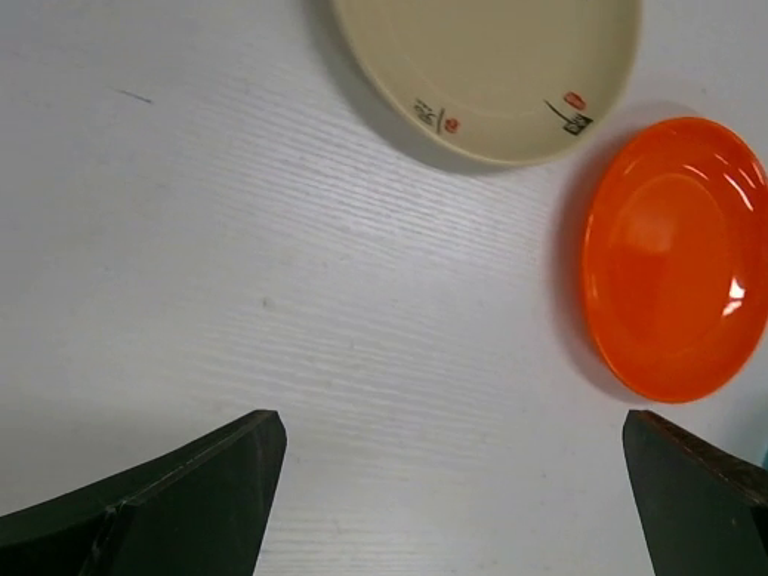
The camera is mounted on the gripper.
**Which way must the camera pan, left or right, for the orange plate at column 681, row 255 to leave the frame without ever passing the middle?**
left

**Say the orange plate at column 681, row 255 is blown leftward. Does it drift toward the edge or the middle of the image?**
the middle

